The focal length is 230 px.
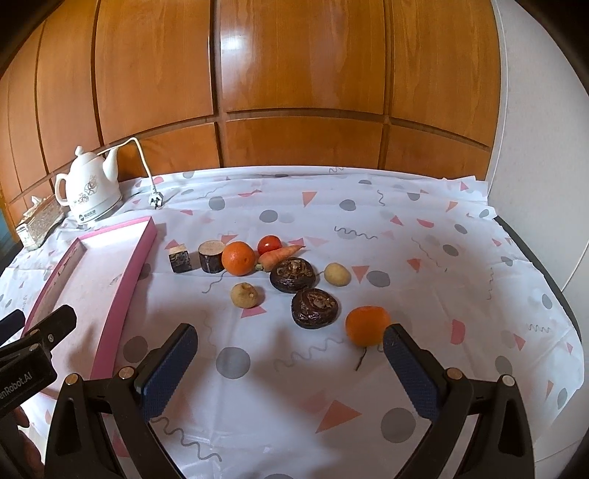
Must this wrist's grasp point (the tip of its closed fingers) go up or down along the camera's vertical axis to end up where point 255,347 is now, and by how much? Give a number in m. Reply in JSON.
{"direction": "down", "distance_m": 0.042}

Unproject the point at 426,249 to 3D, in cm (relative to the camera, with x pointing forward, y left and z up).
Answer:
(29.7, -20.6, 1.2)

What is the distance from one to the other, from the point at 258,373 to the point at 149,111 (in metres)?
0.589

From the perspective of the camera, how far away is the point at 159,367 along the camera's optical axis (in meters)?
0.067

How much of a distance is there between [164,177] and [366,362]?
545 mm

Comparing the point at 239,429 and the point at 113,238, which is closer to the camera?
the point at 239,429

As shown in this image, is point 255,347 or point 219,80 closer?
point 255,347

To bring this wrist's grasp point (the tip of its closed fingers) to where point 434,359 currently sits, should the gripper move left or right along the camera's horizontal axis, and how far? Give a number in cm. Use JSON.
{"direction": "right", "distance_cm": 5.5}

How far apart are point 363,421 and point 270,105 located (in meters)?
0.535

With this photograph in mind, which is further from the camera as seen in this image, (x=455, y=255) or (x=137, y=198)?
(x=137, y=198)

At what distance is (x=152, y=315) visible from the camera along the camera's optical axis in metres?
0.204

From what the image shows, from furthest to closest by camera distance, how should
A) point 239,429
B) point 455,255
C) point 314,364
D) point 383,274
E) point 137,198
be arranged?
point 137,198, point 455,255, point 383,274, point 314,364, point 239,429

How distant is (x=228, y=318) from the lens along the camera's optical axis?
0.210 m

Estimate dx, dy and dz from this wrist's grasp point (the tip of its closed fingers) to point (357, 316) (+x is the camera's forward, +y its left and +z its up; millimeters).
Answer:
(53, -57, -14)

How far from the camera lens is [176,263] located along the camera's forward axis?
245mm

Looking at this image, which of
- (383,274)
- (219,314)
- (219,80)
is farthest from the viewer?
(219,80)

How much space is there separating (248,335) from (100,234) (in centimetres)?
33.4

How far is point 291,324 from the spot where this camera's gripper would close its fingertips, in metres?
0.082

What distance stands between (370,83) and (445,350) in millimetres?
504

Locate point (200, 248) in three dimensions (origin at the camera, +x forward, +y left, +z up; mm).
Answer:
(258, 107, 10)

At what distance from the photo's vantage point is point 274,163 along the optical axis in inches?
19.44

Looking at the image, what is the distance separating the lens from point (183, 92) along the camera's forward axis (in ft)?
1.211

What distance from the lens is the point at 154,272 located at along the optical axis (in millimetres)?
254

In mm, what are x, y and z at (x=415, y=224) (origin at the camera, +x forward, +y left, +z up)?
(349, -221, 57)

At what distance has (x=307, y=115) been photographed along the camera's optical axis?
16.71 inches

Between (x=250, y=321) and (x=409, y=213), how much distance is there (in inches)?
13.19

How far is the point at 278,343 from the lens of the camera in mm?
190
